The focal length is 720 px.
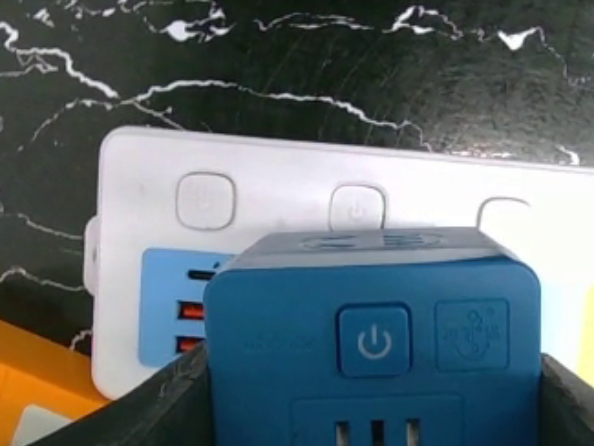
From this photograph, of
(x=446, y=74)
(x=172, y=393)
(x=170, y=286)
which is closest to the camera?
(x=172, y=393)

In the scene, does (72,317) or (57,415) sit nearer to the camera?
(57,415)

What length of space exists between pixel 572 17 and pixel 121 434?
0.190 m

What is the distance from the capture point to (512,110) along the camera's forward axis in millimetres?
223

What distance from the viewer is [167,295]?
8.04 inches

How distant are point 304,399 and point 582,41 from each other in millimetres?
158

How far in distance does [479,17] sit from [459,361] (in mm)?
138

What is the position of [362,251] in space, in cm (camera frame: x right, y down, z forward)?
(1.3, 0.6, 14.1)

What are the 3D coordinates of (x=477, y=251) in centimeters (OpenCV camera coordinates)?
(3.4, 0.5, 13.1)

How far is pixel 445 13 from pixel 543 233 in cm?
7.8

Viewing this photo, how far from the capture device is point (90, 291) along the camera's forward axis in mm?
237

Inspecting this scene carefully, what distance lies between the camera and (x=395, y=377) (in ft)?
0.402

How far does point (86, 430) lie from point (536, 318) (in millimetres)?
74

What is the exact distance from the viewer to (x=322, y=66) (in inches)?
8.99

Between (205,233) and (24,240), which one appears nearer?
(205,233)

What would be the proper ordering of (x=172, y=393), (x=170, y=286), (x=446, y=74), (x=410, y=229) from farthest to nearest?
(x=446, y=74)
(x=170, y=286)
(x=410, y=229)
(x=172, y=393)

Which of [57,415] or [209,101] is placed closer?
[57,415]

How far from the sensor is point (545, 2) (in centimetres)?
22.1

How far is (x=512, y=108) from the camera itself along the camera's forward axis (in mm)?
223

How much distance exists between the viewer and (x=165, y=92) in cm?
23.4

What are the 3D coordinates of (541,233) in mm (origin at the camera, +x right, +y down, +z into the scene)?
(69, 3, 194)

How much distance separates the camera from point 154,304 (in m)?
0.205

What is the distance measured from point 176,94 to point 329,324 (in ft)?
0.432
